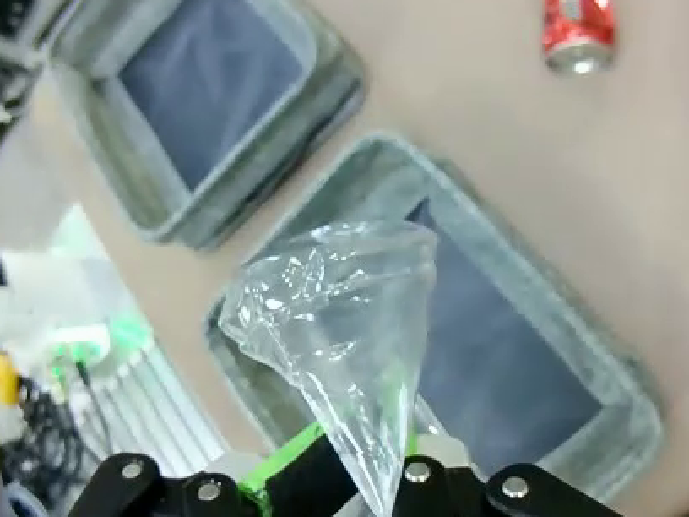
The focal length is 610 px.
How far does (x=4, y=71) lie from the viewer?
2200 millimetres

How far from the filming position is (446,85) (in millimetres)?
488

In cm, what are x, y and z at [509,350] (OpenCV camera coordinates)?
(11.9, 6.7, 43.7)

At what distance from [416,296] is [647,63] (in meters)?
0.388

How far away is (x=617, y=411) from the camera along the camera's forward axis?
0.389m

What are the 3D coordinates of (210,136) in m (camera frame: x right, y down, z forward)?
(-0.129, -0.117, 0.578)

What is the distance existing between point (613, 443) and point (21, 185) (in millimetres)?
2332

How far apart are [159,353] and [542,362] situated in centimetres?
50.6

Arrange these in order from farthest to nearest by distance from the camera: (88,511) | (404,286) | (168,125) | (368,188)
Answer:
(168,125)
(368,188)
(404,286)
(88,511)

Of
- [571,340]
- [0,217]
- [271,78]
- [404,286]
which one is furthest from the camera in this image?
[0,217]

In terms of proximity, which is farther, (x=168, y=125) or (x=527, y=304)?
(x=168, y=125)

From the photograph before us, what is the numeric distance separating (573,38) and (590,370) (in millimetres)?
239

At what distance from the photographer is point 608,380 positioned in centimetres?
39.3

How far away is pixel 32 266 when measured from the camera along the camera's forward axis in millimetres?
693

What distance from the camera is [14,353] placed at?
0.764 meters

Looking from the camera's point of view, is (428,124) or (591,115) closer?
(591,115)

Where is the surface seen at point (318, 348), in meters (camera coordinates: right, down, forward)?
(-0.006, 0.019, 0.132)

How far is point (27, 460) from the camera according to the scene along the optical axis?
82.6cm

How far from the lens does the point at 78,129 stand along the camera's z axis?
1.745 ft

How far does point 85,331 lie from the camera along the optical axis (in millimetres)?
761

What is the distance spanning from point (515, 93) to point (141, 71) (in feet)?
1.322

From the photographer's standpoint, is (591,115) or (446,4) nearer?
(591,115)

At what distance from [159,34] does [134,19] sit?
0.034m
